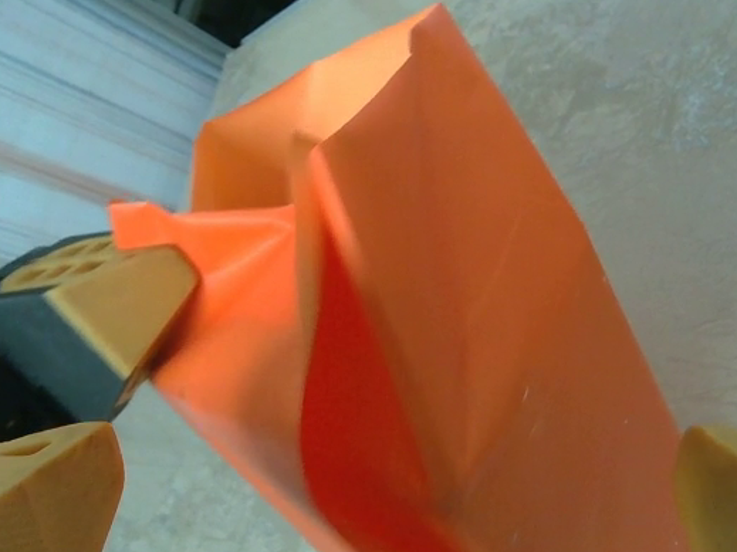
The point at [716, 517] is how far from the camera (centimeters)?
I'd say 8.3 centimeters.

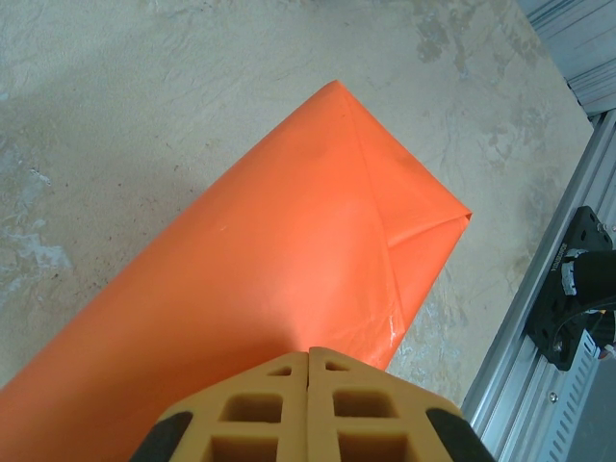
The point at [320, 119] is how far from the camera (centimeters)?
I'd say 10.9 centimeters.

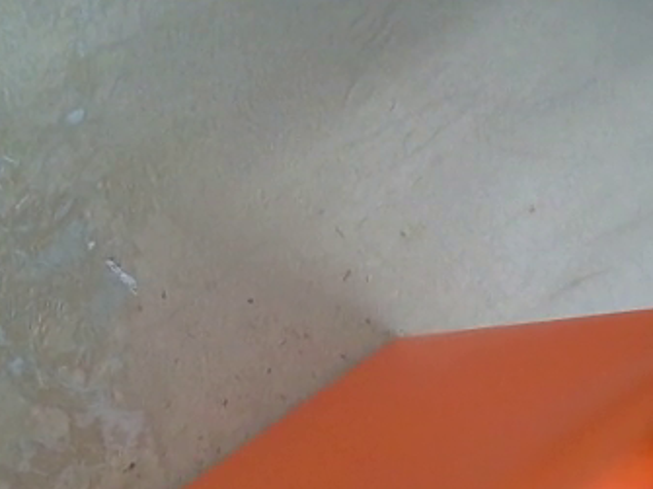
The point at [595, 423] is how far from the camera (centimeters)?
I'd say 11.7 centimeters.

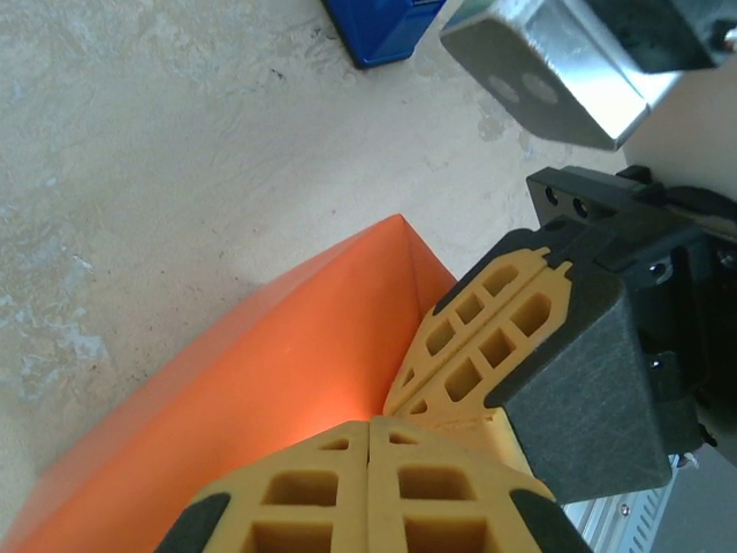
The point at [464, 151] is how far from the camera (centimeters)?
I'd say 39.9 centimeters.

